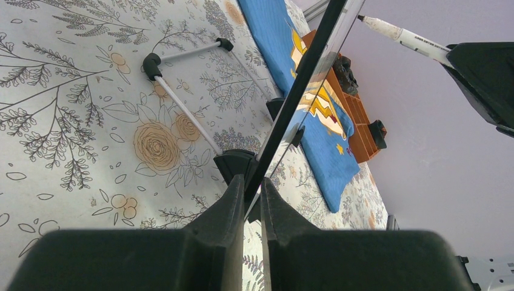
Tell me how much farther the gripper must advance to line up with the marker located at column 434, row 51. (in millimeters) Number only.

94

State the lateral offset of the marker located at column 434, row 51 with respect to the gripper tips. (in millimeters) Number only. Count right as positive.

131

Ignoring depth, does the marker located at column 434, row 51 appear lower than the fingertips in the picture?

no

